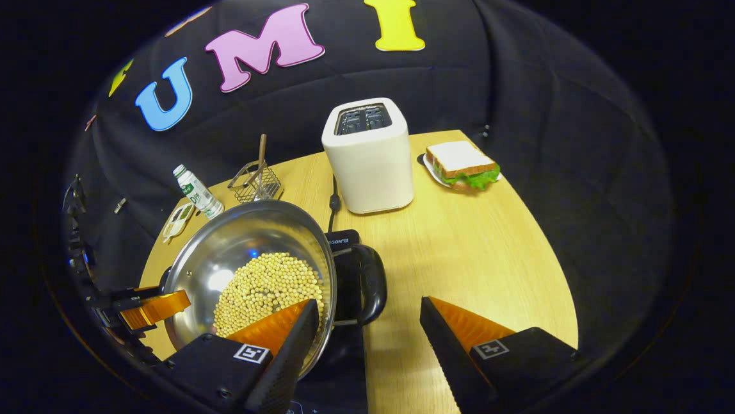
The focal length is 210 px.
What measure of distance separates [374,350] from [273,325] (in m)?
0.170

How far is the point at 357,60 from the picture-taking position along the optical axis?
50.3cm

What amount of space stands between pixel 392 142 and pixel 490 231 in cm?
21.6

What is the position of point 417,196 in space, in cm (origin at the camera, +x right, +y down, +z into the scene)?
(9.3, -2.3, 37.8)

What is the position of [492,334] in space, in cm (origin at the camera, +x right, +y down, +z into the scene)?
(6.6, 7.5, 7.3)

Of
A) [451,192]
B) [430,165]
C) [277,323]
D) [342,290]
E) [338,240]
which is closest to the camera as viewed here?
[277,323]

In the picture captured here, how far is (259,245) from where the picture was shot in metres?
0.265

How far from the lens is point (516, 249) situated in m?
0.247

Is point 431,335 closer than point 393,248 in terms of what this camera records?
Yes

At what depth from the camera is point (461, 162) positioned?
34.4 centimetres

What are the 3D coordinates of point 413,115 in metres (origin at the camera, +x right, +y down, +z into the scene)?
(0.168, -0.387, 0.680)

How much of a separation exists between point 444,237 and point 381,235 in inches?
4.03

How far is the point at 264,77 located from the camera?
0.487 metres

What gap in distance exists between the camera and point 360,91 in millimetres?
591

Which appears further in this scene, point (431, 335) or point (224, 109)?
point (224, 109)

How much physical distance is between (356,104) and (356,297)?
40.6 cm

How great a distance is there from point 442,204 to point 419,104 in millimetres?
518

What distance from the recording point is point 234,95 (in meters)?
0.504

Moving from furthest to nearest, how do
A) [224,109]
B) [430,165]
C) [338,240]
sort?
[224,109] > [430,165] > [338,240]

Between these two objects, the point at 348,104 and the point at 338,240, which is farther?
the point at 348,104

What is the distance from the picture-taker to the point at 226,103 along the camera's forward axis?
51.7cm

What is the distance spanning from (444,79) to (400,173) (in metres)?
0.589

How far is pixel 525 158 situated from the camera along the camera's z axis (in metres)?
0.622
